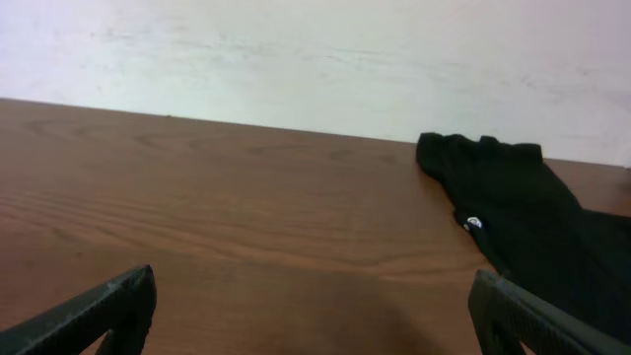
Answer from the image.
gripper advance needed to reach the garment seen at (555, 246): 230 mm
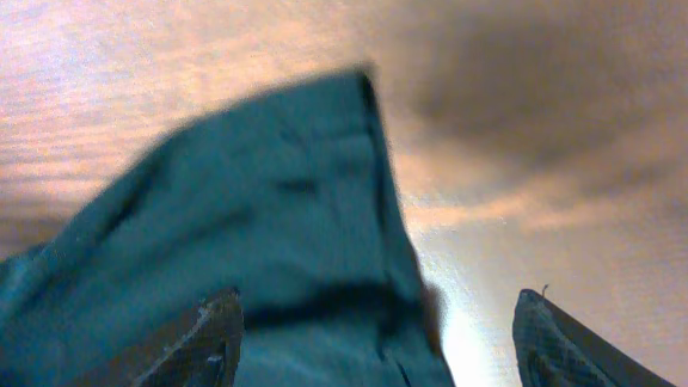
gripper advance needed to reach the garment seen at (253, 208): 118 mm
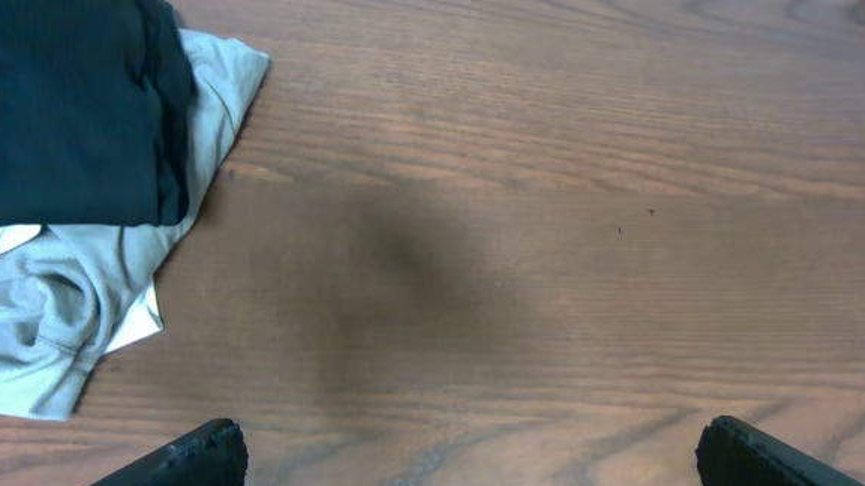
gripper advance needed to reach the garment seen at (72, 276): 159 mm
